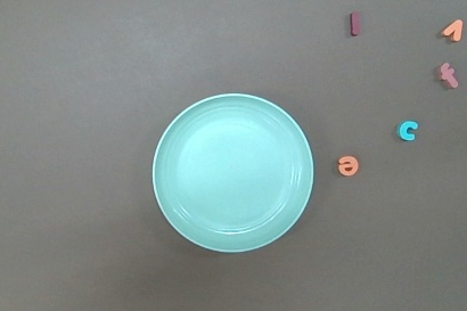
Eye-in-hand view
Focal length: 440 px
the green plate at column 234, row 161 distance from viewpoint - 561 millimeters
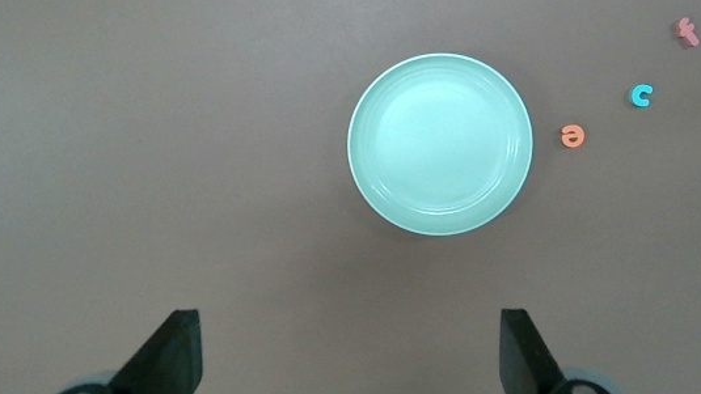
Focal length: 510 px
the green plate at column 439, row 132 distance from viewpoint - 561 millimeters
